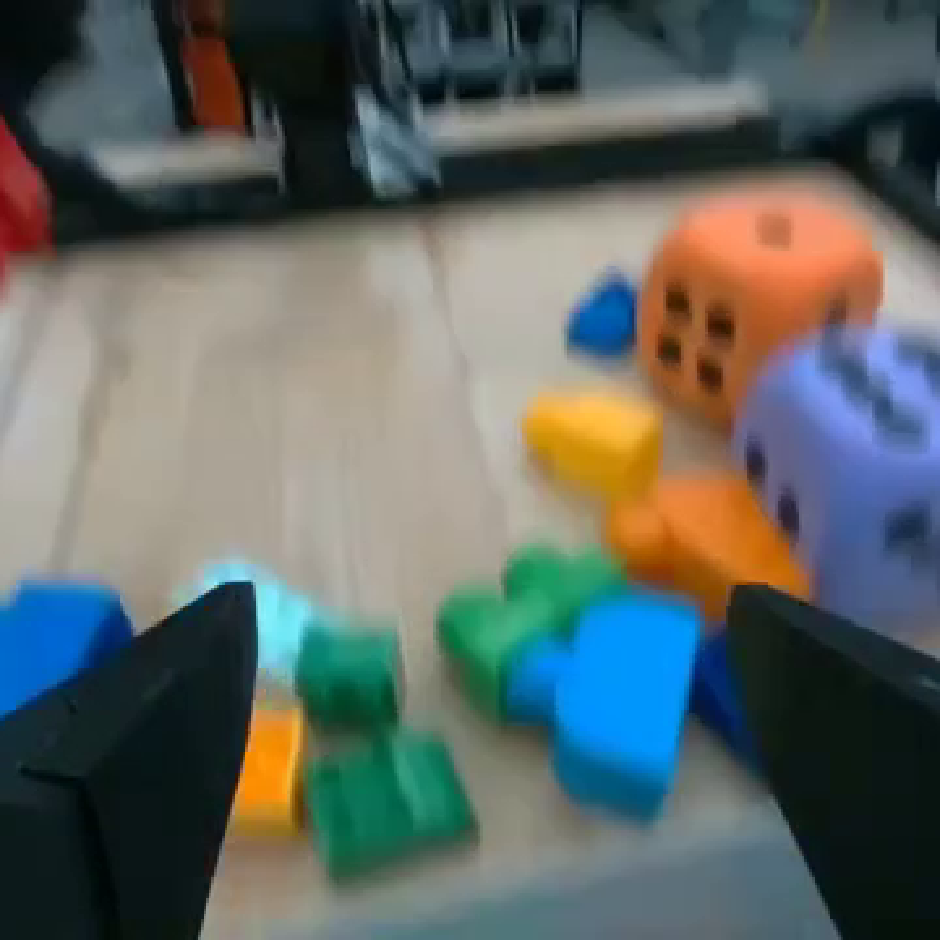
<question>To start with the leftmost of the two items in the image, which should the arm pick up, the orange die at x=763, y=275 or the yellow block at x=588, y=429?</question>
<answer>the yellow block</answer>
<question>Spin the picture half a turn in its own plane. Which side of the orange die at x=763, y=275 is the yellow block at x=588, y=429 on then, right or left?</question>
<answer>right</answer>
